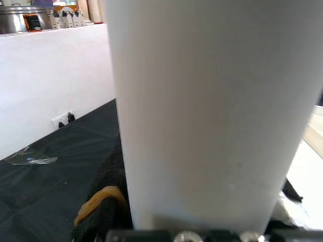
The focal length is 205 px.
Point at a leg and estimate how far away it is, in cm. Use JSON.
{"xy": [202, 111], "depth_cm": 4.8}
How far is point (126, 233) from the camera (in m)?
0.060
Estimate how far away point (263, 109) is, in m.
0.047
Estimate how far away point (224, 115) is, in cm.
4.7
